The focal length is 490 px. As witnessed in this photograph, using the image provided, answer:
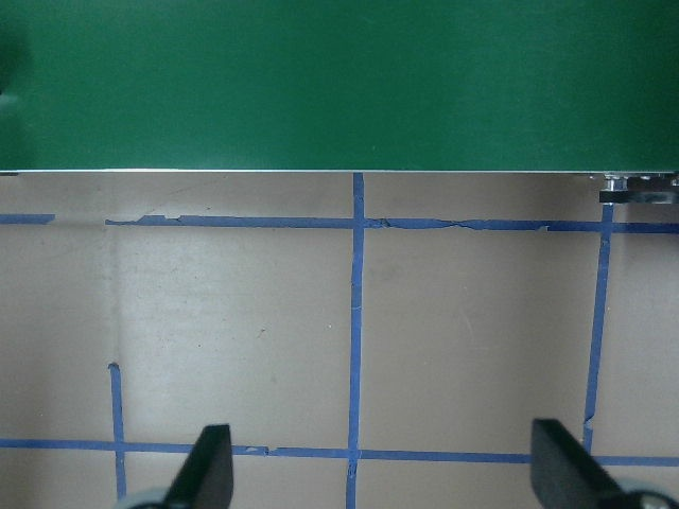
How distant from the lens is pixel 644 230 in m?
0.47

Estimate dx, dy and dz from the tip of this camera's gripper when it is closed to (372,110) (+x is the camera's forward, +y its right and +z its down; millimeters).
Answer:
(234, 13, -173)

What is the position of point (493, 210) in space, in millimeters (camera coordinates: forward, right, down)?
(475, 146, -43)

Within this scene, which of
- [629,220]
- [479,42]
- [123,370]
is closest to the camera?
[479,42]

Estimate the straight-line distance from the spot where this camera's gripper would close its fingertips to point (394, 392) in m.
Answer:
0.35

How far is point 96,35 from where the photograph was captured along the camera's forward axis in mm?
395

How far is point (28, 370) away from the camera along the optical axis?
51.0 centimetres

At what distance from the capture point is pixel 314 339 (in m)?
0.50

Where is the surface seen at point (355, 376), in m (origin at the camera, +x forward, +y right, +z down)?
(0.501, 0.014, 0.124)

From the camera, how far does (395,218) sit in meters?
0.48

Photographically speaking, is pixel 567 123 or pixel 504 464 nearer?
pixel 567 123

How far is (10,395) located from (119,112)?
33.1 cm

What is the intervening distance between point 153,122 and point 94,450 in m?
0.35

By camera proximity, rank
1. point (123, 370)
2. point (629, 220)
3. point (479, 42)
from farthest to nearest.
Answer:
point (123, 370) > point (629, 220) > point (479, 42)

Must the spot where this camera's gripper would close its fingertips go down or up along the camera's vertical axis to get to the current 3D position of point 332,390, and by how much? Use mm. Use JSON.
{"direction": "down", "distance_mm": 81}

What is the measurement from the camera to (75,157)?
40.7 cm

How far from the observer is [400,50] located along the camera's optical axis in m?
0.39

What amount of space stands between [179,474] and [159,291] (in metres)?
0.41

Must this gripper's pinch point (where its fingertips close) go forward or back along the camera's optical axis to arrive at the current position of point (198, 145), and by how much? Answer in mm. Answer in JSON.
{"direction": "forward", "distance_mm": 242}

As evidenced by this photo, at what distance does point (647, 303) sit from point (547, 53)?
0.27m

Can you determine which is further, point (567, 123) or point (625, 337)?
point (625, 337)

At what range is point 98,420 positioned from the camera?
20.29 inches

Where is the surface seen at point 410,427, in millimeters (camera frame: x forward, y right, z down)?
(506, 70, 178)

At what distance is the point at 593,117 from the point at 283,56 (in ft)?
0.82

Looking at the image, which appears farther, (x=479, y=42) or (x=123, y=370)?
(x=123, y=370)

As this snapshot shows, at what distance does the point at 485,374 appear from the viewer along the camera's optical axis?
0.50 metres

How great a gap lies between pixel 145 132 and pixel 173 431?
0.31m
